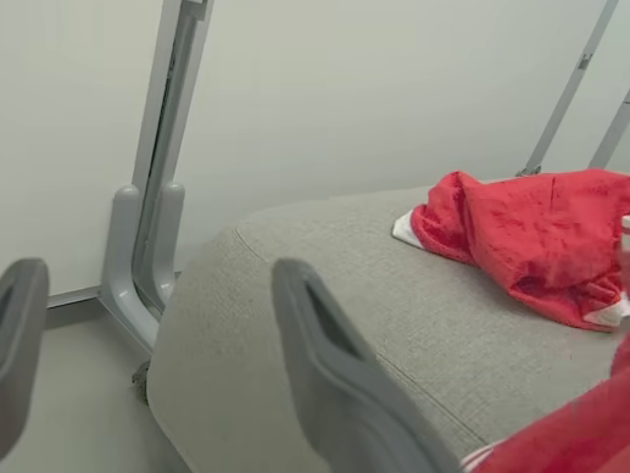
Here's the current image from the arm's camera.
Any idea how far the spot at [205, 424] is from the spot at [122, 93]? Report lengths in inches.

around 16.1 in

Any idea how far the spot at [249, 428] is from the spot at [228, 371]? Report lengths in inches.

around 1.9 in

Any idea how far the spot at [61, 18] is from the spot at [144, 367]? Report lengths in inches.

around 17.4 in

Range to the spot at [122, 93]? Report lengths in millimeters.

around 696 mm

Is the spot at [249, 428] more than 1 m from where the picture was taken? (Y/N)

N

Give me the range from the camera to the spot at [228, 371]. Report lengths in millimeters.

around 499 mm

